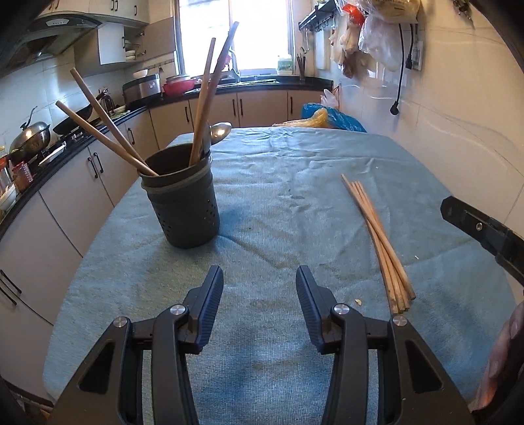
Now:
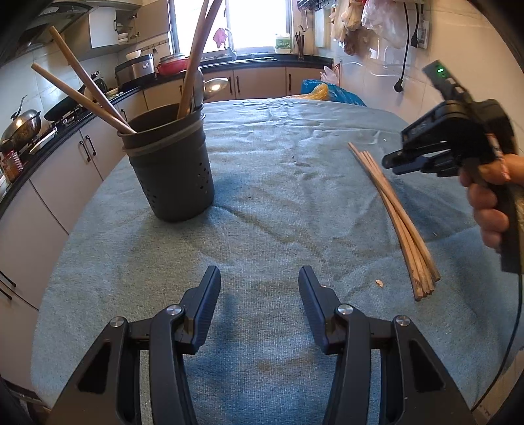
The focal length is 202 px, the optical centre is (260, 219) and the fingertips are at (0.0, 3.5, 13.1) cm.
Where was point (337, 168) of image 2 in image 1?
[328, 200]
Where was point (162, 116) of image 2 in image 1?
[175, 157]
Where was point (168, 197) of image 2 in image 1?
[180, 228]
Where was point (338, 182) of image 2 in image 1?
[328, 214]
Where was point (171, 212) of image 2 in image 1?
[182, 240]
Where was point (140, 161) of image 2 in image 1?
[157, 198]
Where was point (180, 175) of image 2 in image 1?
[191, 211]
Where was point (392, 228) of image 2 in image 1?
[374, 253]
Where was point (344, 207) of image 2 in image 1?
[331, 237]
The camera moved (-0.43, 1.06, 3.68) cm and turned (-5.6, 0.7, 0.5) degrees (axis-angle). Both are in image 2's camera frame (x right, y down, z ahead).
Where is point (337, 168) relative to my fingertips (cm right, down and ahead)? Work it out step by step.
Match in image 1: (328, 200)
Lens distortion: too large to triangulate
Estimated depth ~ 24.9 cm
Right of the camera ~ 10.3 cm
Down from the camera ~ -6.7 cm
From the fingertips = (right, down, depth) - fingertips = (10.3, -6.7, 24.9) - (0.0, 3.5, 13.1) = (10.3, -10.2, 11.8) cm
Between the fingers? no
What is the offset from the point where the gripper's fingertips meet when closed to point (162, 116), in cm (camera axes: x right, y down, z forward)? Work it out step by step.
Match in image 1: (175, 157)
Lens distortion: too large to triangulate
Estimated depth ~ 17.0 cm
Right of the camera ~ -10.1 cm
Down from the camera ~ -10.6 cm
From the fingertips = (right, down, depth) - fingertips = (-10.1, -10.6, 17.0) - (0.0, 3.5, 13.1) = (-10.1, -14.1, 3.9) cm
Between the fingers? no
